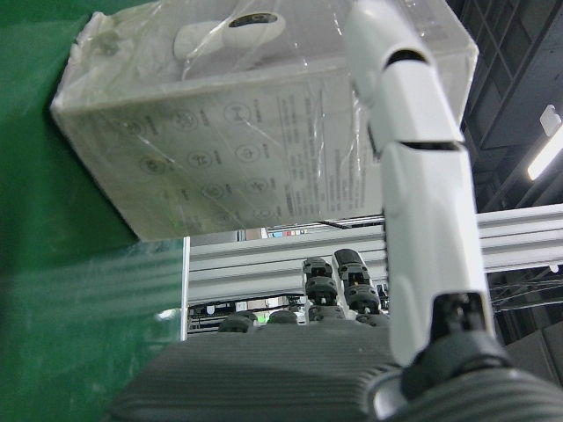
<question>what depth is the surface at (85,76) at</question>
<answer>164 mm</answer>
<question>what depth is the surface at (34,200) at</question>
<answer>150 mm</answer>
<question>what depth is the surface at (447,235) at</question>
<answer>68 mm</answer>
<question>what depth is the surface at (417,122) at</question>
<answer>77 mm</answer>
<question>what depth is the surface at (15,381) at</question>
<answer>136 mm</answer>
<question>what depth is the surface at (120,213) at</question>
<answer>207 mm</answer>
